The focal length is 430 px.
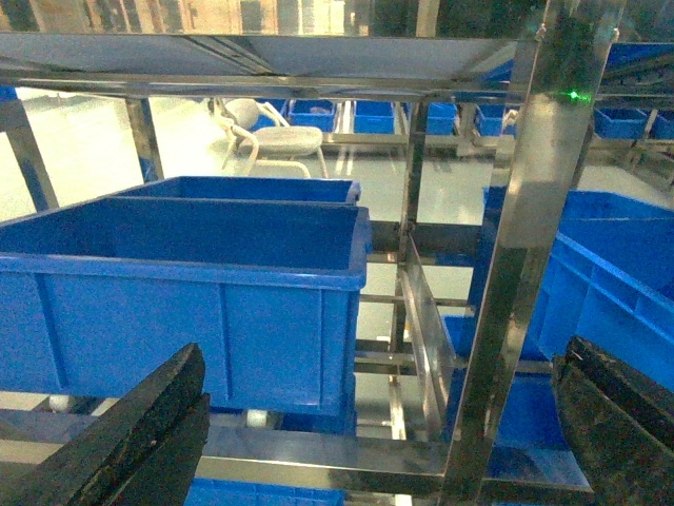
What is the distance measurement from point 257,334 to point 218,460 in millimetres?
130

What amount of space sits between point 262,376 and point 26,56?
1.276 feet

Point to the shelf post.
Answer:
(526, 264)

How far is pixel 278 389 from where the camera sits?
1.500ft

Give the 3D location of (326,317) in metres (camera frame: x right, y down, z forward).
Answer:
(-0.020, 0.054, 0.420)

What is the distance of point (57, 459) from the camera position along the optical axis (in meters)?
0.069

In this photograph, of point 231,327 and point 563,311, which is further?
point 563,311

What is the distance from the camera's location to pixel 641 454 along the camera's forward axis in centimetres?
7.2

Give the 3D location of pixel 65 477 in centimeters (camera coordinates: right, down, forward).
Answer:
(-4.3, 3.3, 6.5)

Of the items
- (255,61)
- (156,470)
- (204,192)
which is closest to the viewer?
(156,470)

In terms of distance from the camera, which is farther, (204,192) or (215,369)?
(204,192)

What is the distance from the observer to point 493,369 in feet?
1.118

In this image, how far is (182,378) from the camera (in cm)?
8.9

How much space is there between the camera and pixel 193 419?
9.3 centimetres

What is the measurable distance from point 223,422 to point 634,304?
0.445m

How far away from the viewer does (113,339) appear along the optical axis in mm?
451

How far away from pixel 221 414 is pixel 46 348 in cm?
20.0

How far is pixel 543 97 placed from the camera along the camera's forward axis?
0.238 meters
